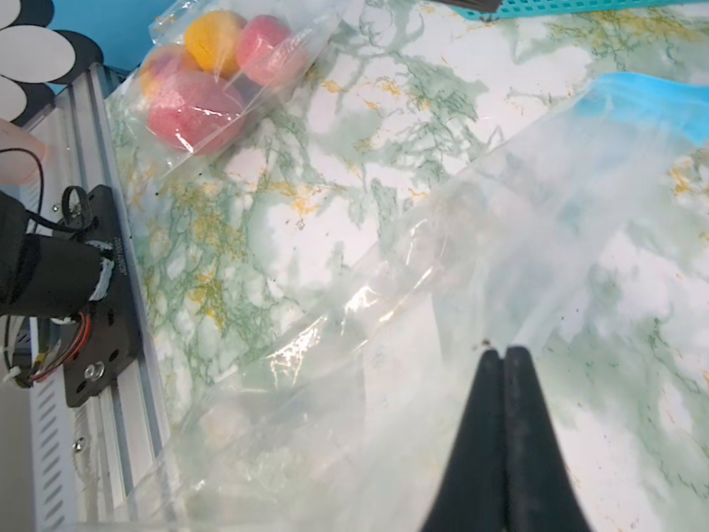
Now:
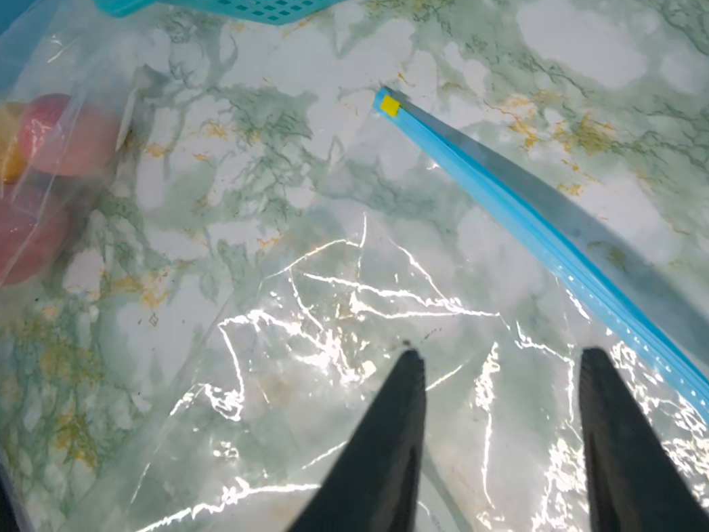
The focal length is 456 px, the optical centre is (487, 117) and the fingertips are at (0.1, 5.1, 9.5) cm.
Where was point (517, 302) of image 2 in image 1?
[640, 320]
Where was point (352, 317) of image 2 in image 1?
[487, 283]
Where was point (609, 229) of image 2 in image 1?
out of view
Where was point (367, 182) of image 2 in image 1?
[520, 174]
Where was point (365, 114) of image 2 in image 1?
[529, 117]
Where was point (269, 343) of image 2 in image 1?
[405, 279]
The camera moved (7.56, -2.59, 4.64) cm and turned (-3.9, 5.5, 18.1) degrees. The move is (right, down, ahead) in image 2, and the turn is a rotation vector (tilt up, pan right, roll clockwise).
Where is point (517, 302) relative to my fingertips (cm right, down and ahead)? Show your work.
In image 1: (640, 320)
Lens distortion: small
With the camera's turn undone = (640, 320) rotated by (3.9, -5.5, -18.1) degrees = (638, 231)
Shift in x = 638 - 517 = 121 px
Pixels from centre = 638 - 487 = 151 px
Depth = (focal length × move right - pixels from centre × move ahead) / shift = (456 × 7.56 - 151 × 4.64) / 121 = (3447.36 - 700.64) / 121 = 2746.72 / 121 = 22.7 cm
Right of the camera ≈ 1.5 cm
Down from the camera ≈ 8.6 cm
Offset = (right, down, depth) - fingertips = (1.5, 8.6, 22.7) - (0.1, 5.1, 9.5) = (1.4, 3.5, 13.2) cm
If I closed now, would that point be between the fingertips? no
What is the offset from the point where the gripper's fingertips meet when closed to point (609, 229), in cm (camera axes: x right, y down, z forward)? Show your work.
In image 1: out of view, so can't triangulate
Depth ≈ 23.1 cm
Right of the camera ≈ 6.2 cm
Down from the camera ≈ 5.3 cm
Offset = (right, down, depth) - fingertips = (6.2, 5.3, 23.1) - (0.1, 5.1, 9.5) = (6.1, 0.2, 13.6) cm
If I closed now, would that point be between the fingertips? no
